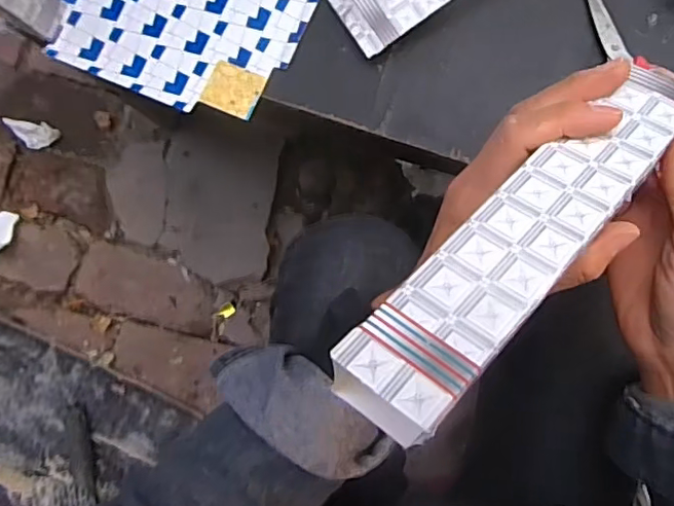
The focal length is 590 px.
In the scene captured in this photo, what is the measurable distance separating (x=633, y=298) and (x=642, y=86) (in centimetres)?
11.9

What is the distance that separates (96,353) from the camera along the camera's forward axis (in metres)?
0.98

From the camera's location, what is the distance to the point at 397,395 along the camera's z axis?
18.4 centimetres

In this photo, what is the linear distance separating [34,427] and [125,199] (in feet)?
1.20

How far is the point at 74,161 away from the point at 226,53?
0.67 m

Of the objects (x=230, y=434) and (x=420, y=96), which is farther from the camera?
(x=420, y=96)

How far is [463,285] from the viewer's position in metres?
0.20

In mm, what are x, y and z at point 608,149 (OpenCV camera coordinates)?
(117, -44, 234)

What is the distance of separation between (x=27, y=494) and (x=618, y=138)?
993 mm

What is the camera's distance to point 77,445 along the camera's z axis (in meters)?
0.95

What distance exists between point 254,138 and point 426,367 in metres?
0.82

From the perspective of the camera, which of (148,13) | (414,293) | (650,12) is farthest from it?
(148,13)

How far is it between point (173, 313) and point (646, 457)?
2.599ft

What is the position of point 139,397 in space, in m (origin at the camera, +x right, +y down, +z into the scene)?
(-0.287, 0.216, 0.946)

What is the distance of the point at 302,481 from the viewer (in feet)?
1.13

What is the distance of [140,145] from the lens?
1.01 meters

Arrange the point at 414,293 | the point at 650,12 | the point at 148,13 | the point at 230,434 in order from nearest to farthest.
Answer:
1. the point at 414,293
2. the point at 230,434
3. the point at 650,12
4. the point at 148,13

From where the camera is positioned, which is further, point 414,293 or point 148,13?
point 148,13

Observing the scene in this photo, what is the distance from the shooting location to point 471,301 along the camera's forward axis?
200mm

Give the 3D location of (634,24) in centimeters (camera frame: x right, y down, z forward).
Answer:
(21.8, -16.8, 39.7)

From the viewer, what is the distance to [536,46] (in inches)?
15.91

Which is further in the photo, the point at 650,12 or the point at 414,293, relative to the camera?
the point at 650,12

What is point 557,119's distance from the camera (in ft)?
0.77
